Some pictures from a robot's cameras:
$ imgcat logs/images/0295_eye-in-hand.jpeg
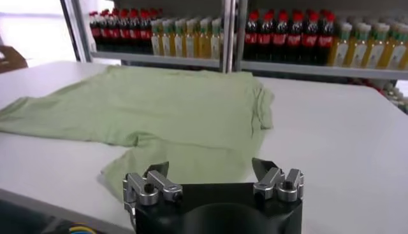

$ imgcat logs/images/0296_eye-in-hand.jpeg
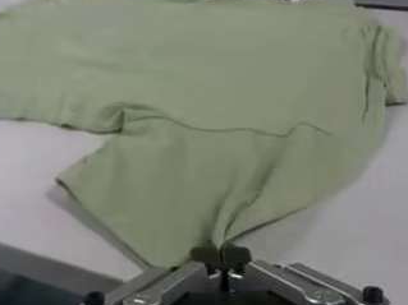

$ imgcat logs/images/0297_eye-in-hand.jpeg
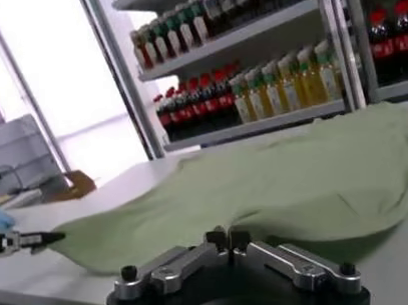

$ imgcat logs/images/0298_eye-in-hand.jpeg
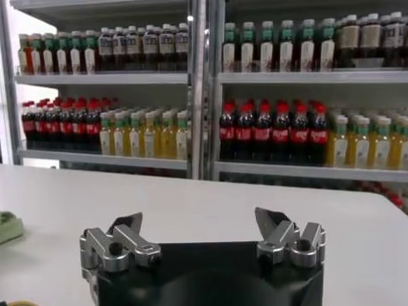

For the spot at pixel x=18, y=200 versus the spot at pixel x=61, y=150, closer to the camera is the spot at pixel x=18, y=200.
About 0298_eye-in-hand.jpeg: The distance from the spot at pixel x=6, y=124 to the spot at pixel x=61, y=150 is 46.9 in.
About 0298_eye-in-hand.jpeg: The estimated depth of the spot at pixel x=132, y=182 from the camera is 27.7 in.
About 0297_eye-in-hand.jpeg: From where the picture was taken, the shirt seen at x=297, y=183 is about 19.7 in away.
